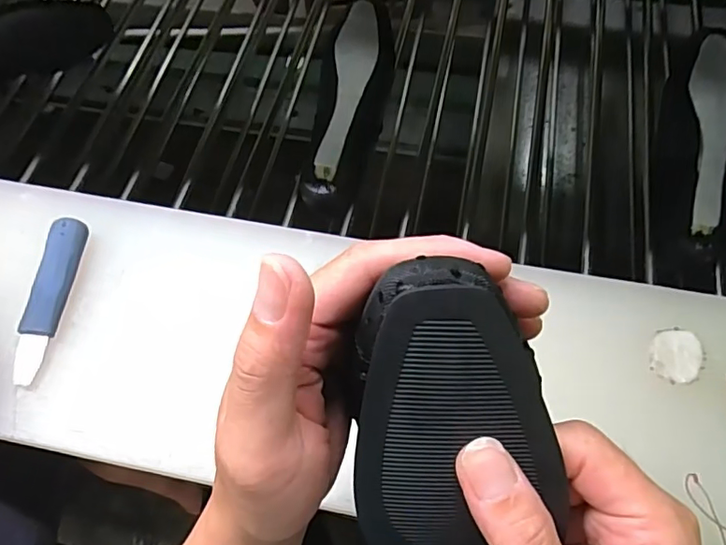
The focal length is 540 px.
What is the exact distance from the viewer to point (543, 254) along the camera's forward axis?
0.793 m

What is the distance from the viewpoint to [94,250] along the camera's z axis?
1.666ft

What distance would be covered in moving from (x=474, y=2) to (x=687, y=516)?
114.2 centimetres

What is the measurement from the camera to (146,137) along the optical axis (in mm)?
931

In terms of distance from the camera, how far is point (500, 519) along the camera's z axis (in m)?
0.178

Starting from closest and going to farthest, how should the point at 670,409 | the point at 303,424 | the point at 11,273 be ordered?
the point at 303,424
the point at 670,409
the point at 11,273

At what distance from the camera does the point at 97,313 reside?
0.491 meters

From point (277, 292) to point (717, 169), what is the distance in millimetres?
547

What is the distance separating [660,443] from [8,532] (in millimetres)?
646

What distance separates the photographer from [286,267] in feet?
0.524

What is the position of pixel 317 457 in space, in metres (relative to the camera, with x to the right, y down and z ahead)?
(-0.017, 0.067, 0.192)

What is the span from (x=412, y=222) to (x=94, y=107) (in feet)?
1.701

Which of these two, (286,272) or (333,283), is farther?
(333,283)

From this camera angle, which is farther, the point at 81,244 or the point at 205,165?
the point at 205,165

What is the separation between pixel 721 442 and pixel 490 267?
1.088 ft

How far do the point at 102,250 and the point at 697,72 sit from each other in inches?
24.49

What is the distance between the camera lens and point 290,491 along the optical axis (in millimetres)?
184

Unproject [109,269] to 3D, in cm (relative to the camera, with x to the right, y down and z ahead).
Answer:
(-23.5, -0.2, 50.2)

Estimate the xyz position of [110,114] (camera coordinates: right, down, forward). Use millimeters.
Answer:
(-399, -248, 873)

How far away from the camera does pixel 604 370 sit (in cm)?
44.3

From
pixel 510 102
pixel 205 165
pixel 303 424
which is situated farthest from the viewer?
pixel 510 102

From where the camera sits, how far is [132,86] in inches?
35.34

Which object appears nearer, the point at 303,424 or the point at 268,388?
the point at 268,388
